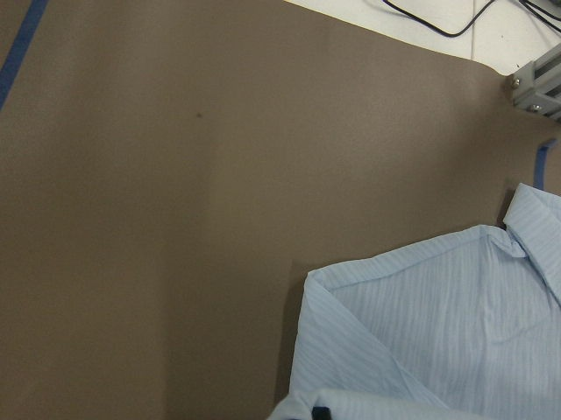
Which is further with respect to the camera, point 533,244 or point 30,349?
point 533,244

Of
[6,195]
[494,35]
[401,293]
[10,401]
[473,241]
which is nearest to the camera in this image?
[10,401]

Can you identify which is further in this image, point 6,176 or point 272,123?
point 272,123

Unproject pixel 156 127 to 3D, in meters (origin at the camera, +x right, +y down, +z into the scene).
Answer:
(-0.082, -0.056, 0.268)

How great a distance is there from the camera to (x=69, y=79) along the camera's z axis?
26.2 centimetres

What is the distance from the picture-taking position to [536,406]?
0.932 feet

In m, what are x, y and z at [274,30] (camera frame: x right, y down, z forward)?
(-0.005, -0.139, 0.310)

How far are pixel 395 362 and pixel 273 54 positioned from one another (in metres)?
0.234

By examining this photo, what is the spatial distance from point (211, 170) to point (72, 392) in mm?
151

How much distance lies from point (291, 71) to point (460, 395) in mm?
257

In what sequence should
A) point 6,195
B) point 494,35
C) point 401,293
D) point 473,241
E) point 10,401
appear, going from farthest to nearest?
point 494,35 → point 473,241 → point 401,293 → point 6,195 → point 10,401

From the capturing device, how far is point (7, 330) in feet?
0.722

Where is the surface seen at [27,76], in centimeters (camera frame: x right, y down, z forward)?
(-16.0, -8.6, 25.6)

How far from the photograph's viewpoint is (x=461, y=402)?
0.272 m

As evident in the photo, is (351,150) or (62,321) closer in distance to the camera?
(62,321)

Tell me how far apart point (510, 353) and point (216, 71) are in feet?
0.955

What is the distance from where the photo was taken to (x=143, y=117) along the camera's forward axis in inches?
10.55

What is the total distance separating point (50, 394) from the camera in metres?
0.217

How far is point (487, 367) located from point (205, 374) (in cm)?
19.3

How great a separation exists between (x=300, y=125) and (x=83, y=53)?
0.152 meters

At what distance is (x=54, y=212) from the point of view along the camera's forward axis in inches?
9.47

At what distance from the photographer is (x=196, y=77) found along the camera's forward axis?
285 millimetres

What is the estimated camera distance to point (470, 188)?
1.040 ft
